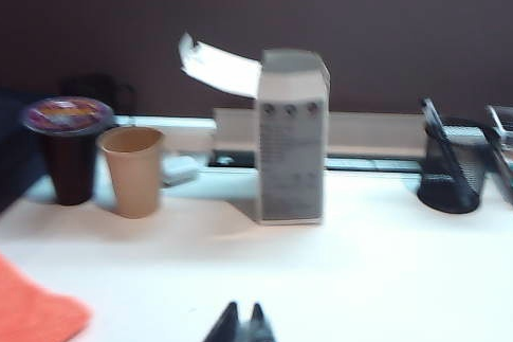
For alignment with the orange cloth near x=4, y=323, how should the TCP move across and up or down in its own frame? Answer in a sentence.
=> Move the gripper 23.9 cm to the left and 26.8 cm down.
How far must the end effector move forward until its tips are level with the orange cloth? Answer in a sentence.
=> The axial distance from the jaws to the orange cloth is 21.4 cm.
